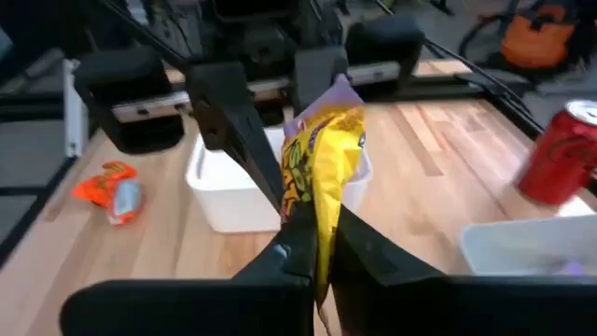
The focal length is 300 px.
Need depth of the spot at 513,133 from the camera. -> Along the camera's viewing axis, the spot at 513,133 is 507 mm out.
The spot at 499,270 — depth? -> The distance from the camera to the spot at 499,270 is 317 mm.
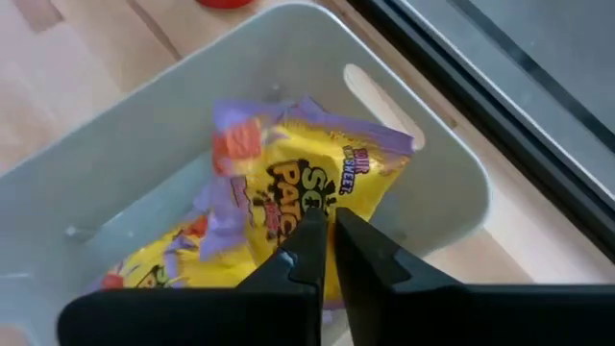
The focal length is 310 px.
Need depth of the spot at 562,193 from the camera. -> Along the camera's viewing axis, the spot at 562,193 is 211 mm out.
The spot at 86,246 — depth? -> The distance from the camera to the spot at 86,246 is 183 mm.
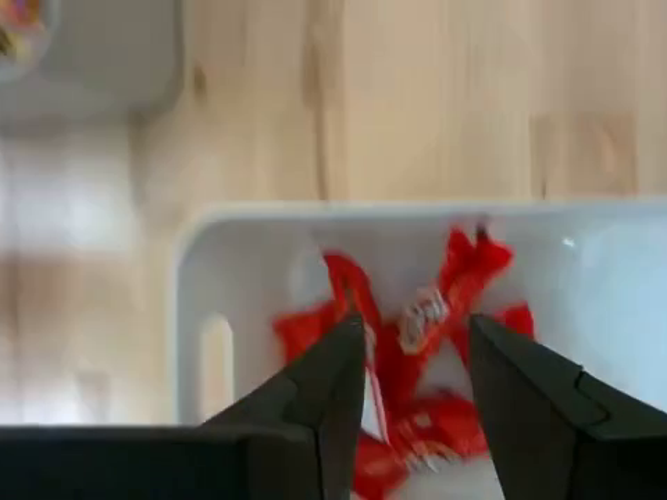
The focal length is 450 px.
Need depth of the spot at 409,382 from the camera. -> Along the camera's viewing axis, the spot at 409,382 is 193 mm out.
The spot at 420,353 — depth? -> The distance from the camera to the spot at 420,353 is 188 mm.
